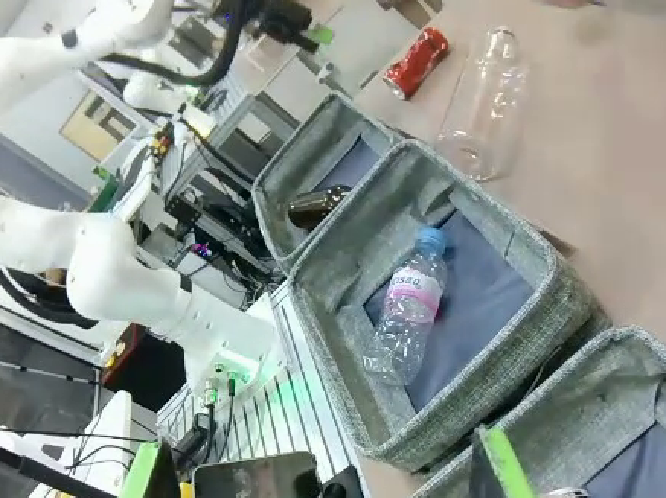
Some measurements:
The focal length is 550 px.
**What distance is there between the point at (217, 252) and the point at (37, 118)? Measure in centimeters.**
I get 342.2 cm.

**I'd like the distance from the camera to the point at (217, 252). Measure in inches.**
Around 99.9 in.

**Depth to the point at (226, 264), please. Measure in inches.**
The depth is 102.4 in.

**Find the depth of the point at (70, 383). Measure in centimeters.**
Somewhere near 372.6 cm.

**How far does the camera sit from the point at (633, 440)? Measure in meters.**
The point at (633, 440) sits about 0.334 m away.

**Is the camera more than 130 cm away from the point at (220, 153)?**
yes

